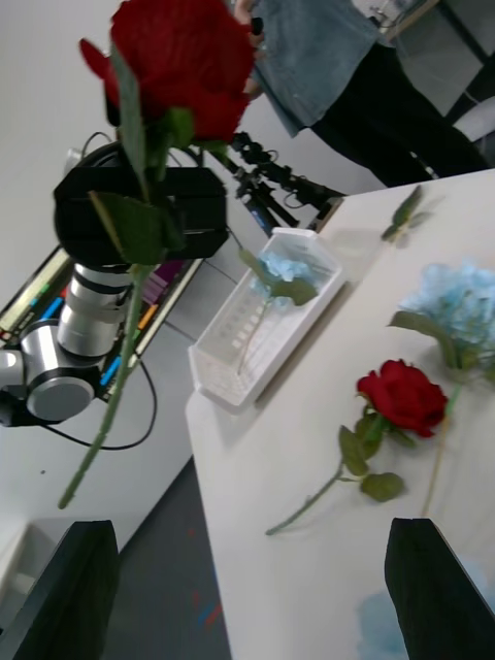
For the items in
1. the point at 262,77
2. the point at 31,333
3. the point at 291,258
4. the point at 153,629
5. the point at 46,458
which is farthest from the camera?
the point at 46,458

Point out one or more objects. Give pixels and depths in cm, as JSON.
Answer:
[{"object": "blue flower", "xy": [289, 271], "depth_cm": 83.1}]

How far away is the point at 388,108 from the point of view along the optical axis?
56.45 inches

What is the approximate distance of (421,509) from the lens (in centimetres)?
38.4

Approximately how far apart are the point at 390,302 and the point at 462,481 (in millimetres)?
313

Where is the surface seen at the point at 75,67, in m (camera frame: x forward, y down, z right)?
(2.048, -1.350, -0.851)

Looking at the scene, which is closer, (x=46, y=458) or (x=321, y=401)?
(x=321, y=401)

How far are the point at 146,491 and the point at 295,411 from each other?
2507mm

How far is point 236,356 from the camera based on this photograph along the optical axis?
100.9 centimetres

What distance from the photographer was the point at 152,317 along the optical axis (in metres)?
2.152

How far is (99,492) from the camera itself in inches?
108.47

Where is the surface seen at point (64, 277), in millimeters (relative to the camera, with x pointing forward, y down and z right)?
(2046, -271, -901)

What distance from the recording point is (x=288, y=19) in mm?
1308

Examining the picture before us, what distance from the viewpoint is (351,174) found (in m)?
2.561

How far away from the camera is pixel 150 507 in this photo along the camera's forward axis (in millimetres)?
2885

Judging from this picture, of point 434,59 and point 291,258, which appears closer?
point 291,258

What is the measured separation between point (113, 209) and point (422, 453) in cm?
38.1

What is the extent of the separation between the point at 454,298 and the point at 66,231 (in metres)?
0.358
